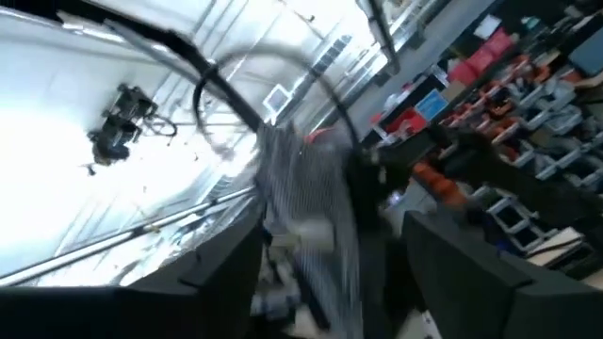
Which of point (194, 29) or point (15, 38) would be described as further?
point (194, 29)

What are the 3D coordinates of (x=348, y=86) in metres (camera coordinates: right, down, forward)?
(0.736, -1.395, 4.957)

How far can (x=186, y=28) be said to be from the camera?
2.54 meters

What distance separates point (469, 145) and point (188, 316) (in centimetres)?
52.7

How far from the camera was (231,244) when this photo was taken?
78 millimetres

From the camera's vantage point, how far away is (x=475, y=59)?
2.03 meters

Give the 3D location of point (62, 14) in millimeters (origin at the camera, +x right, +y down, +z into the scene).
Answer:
(-449, -294, 566)

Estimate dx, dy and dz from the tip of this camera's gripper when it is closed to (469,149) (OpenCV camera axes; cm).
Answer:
(25.8, -5.5, 38.1)

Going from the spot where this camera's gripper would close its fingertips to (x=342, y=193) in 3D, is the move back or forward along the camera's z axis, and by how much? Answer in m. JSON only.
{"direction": "forward", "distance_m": 0.105}

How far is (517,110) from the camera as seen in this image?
1965mm

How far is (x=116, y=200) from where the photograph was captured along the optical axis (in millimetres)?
3489

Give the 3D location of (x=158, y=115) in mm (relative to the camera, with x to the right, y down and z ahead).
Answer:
(-1379, -544, 2915)

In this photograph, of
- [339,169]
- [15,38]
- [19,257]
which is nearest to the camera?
[339,169]

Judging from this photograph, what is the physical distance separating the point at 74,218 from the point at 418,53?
511.7 centimetres

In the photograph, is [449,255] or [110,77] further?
[110,77]

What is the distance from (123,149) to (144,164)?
738mm

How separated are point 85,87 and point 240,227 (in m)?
2.81

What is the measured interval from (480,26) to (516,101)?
3238 mm

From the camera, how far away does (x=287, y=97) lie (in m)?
4.42

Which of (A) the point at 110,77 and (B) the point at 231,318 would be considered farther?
(A) the point at 110,77

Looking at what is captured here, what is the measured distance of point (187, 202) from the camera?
4.65 metres

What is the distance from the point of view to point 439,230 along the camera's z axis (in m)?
0.09

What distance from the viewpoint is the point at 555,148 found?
1.93 meters

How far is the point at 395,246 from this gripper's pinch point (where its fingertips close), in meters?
0.10

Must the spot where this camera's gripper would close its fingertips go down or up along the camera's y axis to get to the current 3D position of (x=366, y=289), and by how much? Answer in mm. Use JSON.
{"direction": "down", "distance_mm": 47}

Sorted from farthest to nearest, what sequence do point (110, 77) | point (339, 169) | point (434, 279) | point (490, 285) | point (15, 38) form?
1. point (110, 77)
2. point (15, 38)
3. point (339, 169)
4. point (434, 279)
5. point (490, 285)

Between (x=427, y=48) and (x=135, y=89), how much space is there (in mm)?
4189
